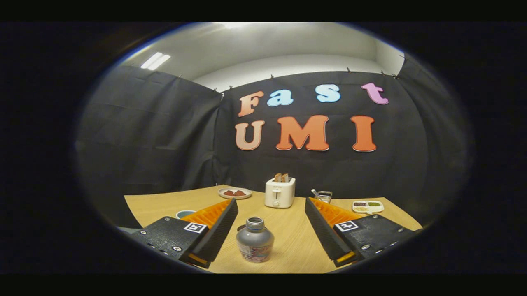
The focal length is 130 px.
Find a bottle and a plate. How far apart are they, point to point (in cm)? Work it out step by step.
Bottle: pixel (255, 240), depth ≈ 16.2 cm
Plate: pixel (234, 193), depth ≈ 80.4 cm
Difference across the image ≈ 23.2 cm
Depth difference = 80.4 − 16.2 = 64.2 cm
Straight-line distance = √(difference across the image² + depth difference²) = √(23.2² + 64.2²) = 68.3 cm
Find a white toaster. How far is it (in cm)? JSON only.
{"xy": [280, 192], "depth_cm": 57.7}
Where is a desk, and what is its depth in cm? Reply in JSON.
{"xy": [294, 240], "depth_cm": 30.6}
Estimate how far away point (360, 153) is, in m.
0.687
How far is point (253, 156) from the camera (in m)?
1.033
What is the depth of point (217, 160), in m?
1.149
